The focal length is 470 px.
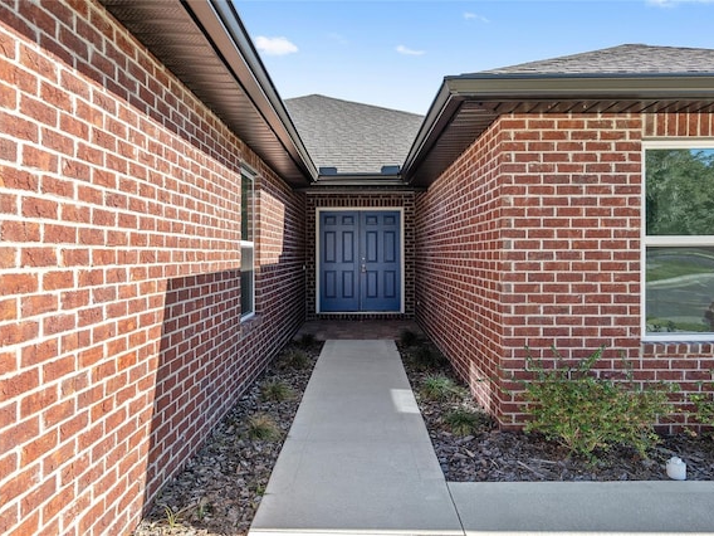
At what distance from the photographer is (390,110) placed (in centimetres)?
1283

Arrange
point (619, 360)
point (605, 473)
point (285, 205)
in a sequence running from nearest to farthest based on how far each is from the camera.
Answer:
1. point (605, 473)
2. point (619, 360)
3. point (285, 205)

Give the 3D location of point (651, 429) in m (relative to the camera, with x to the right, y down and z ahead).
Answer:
(2.30, 1.26, 3.69)

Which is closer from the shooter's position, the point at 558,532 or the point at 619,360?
the point at 558,532

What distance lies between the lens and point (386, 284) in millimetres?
10188

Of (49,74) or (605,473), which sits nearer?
(49,74)

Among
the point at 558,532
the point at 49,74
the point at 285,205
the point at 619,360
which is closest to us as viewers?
the point at 49,74

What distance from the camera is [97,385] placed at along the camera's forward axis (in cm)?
226

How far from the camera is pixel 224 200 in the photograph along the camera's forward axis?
4445mm

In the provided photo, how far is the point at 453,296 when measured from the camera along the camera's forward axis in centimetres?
611

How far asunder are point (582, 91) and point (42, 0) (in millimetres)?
3215

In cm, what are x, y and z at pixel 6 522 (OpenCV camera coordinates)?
(-123, 89, 165)

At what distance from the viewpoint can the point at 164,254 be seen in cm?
304

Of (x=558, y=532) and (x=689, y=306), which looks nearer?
(x=558, y=532)

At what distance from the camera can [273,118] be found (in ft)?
14.2

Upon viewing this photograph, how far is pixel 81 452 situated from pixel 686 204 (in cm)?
451

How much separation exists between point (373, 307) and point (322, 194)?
2.65m

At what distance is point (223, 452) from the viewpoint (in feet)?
11.9

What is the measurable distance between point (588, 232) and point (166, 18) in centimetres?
336

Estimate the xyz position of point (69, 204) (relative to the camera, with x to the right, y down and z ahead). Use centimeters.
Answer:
(-126, -28, 207)

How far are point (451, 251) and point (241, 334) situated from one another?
113 inches

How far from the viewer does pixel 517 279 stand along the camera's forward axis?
153 inches

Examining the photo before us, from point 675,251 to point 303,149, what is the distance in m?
4.18
